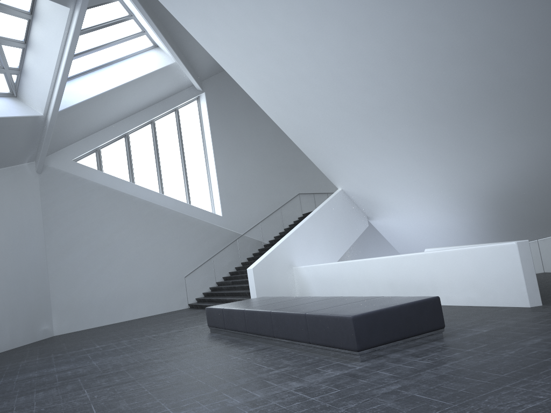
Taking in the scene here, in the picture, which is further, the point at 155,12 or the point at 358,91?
the point at 155,12

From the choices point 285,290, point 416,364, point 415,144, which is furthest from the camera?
point 285,290

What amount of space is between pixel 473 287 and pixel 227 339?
4784 mm

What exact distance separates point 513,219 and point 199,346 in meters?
8.87

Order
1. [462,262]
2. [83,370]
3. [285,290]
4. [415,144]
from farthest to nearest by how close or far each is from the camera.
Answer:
[285,290], [415,144], [462,262], [83,370]

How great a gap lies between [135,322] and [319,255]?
6708 mm

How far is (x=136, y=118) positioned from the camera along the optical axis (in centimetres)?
1953

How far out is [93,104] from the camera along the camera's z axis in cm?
1686

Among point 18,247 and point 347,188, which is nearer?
point 18,247

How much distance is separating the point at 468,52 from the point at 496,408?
6430 millimetres

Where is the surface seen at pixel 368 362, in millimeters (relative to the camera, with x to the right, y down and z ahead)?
(1126, 1889, 5787)

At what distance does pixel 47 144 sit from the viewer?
1575 centimetres

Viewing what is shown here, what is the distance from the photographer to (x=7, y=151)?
14.4 meters

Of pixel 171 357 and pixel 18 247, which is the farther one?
pixel 18 247

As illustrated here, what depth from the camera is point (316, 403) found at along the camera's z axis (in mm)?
4504

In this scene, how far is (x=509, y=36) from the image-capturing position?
24.4 feet

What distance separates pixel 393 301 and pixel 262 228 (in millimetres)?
16512

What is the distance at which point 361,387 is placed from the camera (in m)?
4.78

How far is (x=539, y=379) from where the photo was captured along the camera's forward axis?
4215mm

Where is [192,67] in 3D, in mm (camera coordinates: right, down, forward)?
(-3558, -5991, 20554)

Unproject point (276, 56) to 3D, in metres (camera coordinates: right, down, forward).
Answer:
(0.02, -3.82, 12.12)

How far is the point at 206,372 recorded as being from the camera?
21.6 feet

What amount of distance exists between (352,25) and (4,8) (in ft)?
29.3
